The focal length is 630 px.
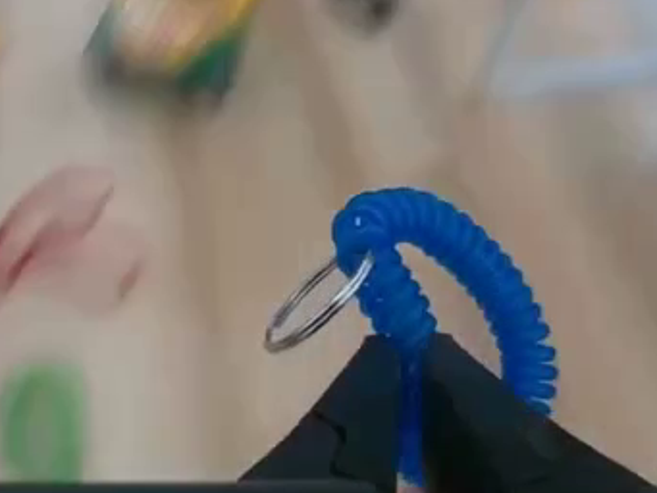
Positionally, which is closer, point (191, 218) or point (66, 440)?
point (66, 440)

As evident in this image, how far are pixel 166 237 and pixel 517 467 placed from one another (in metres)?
0.267

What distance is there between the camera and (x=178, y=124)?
0.343m

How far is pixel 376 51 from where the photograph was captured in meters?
0.381

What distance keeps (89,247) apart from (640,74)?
1.122ft

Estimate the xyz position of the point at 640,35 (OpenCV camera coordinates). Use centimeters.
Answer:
(20.9, -14.1, 40.7)

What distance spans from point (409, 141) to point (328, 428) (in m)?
0.291

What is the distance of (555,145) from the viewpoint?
353mm

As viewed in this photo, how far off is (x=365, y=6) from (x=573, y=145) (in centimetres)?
15.8

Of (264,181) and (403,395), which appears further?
(264,181)

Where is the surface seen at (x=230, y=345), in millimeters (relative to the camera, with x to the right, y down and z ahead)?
(-44, 44, 282)

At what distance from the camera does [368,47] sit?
1.255ft

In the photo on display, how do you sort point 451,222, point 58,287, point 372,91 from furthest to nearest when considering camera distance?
point 372,91
point 58,287
point 451,222

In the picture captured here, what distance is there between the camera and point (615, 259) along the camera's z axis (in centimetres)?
31.7

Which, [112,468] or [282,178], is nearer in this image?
[112,468]

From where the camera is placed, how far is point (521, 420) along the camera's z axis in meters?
0.071

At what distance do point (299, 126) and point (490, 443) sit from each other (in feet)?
0.974

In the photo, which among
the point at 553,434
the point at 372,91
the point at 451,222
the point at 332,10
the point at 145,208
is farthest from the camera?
the point at 332,10

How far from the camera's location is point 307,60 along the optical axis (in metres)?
0.373

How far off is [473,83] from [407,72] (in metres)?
0.040

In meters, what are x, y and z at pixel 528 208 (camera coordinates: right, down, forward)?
(0.107, -0.020, 0.330)

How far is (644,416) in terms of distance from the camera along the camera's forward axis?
276 mm

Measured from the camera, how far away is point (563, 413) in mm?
275
